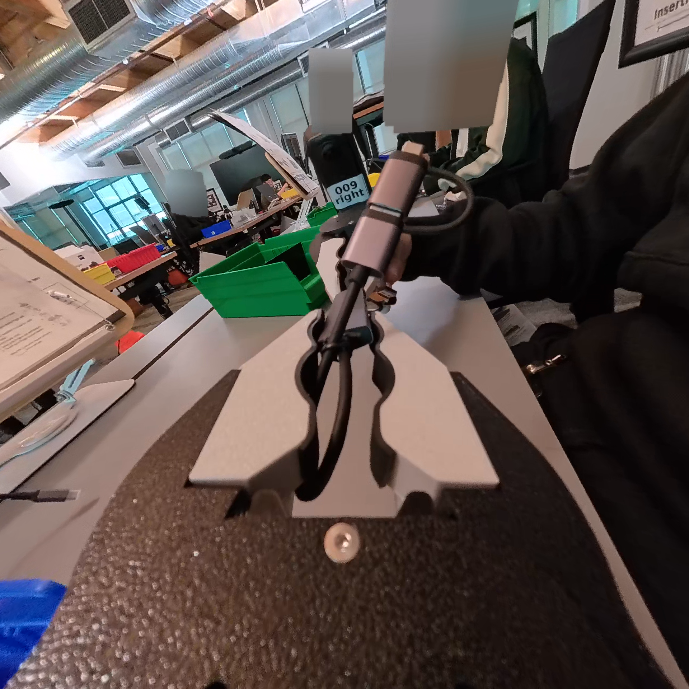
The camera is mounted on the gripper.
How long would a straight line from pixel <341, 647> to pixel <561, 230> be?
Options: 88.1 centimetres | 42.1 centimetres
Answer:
42.1 centimetres
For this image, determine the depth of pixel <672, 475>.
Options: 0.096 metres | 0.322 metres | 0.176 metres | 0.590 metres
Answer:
0.176 metres
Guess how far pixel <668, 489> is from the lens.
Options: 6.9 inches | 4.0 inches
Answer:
6.9 inches
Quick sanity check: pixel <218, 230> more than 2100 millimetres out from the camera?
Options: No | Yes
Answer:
Yes
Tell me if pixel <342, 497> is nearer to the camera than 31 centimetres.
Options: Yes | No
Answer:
Yes
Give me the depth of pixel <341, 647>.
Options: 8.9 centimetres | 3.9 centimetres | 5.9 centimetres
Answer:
3.9 centimetres
